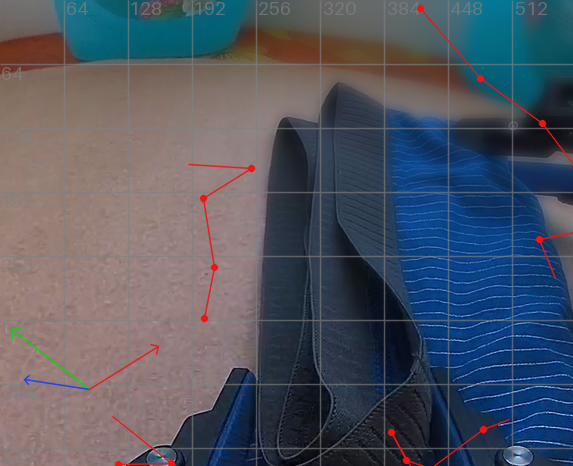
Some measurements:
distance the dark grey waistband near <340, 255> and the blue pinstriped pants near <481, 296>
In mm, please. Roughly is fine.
61
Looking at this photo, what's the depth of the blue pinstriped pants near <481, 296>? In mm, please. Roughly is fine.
147
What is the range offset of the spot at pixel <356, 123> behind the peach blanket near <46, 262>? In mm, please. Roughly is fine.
34
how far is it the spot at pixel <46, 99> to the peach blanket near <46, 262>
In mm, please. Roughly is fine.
143
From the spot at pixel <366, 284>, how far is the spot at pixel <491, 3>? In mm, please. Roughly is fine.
299
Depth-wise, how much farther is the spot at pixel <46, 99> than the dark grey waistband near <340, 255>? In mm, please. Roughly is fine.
95
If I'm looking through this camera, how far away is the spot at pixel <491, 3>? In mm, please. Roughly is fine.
281
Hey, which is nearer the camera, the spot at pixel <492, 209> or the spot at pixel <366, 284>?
spot at pixel <366, 284>
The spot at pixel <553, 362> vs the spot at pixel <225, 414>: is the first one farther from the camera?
yes
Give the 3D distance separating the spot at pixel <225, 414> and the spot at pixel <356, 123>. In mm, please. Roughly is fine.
141
